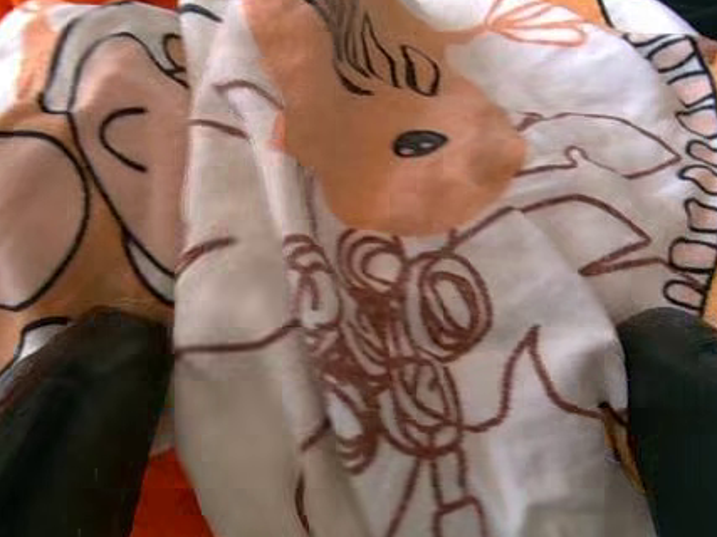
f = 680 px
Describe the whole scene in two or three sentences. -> Rumpled white cloth fills most of the view, printed with orange and tan patches, brown outlines of flowers and leaves, and black cartoon-like lines. Two black gripper fingers reach in from the lower left and lower right. A bright red-orange surface shows at the bottom left.
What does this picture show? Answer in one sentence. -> It shows a close-up of white fabric printed with orange shapes and dark cartoon-like line drawings, with a dark gripper finger on each side.
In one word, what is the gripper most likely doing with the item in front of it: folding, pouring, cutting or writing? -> Folding
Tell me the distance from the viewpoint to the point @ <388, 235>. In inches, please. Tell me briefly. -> Around 3.9 inches.
